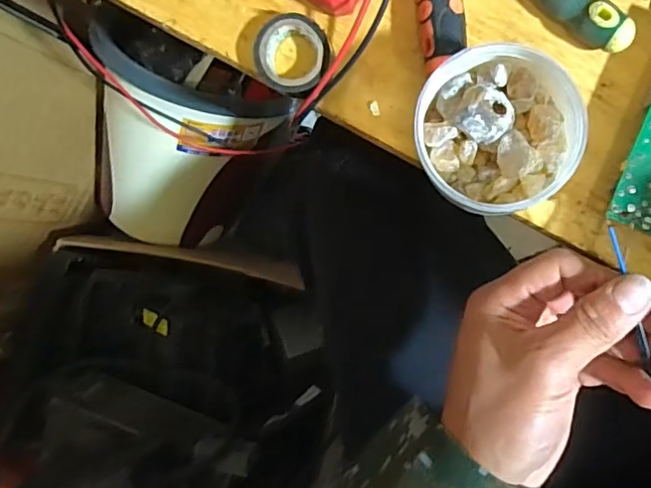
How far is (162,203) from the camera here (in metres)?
0.753

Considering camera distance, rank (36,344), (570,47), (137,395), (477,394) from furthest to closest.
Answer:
(36,344)
(137,395)
(570,47)
(477,394)

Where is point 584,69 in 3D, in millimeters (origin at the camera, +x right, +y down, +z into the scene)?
(153, -103, 310)

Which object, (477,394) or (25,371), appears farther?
(25,371)

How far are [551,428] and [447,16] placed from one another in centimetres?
21.8

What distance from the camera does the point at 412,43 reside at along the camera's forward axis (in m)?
0.331

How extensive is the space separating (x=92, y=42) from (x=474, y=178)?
491 millimetres

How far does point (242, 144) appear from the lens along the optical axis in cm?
69.8

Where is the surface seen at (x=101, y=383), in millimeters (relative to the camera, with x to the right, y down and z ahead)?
(-236, 145, 688)

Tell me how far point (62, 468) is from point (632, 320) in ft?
1.858

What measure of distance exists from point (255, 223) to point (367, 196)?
0.459m

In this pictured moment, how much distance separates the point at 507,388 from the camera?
267mm

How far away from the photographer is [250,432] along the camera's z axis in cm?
67.1

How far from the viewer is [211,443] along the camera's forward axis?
1.972 ft

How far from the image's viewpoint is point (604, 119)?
30.8cm

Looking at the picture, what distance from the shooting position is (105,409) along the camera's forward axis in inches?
26.19

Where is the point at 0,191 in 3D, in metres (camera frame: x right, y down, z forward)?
(-0.358, -0.065, 0.694)

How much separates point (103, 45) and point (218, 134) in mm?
149

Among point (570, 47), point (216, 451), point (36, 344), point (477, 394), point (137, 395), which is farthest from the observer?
point (36, 344)

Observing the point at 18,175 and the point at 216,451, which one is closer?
the point at 216,451

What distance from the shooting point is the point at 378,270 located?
45.2 cm

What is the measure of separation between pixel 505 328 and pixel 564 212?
0.083 m
